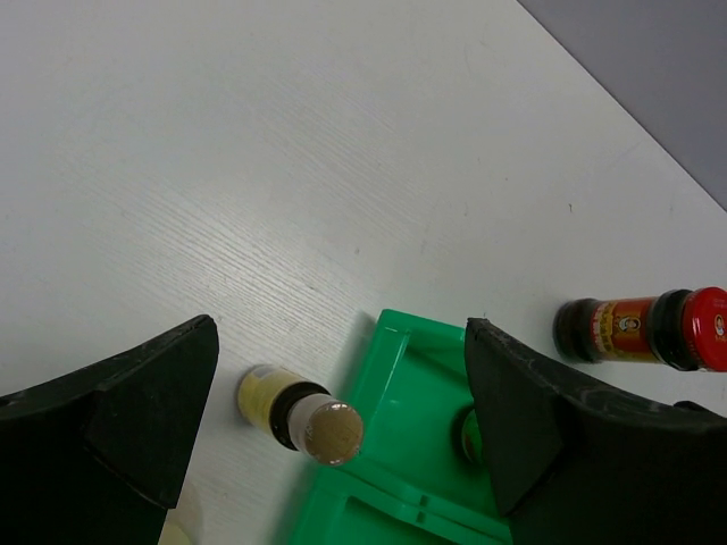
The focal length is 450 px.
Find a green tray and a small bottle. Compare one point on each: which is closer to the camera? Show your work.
Green tray: pixel (410, 392), depth ≈ 37.5 cm
Small bottle: pixel (291, 408), depth ≈ 21.5 cm
Comparison: 21.5 < 37.5
Answer: small bottle
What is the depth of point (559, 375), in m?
0.093
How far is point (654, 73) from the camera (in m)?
0.490
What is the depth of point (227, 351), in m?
0.323
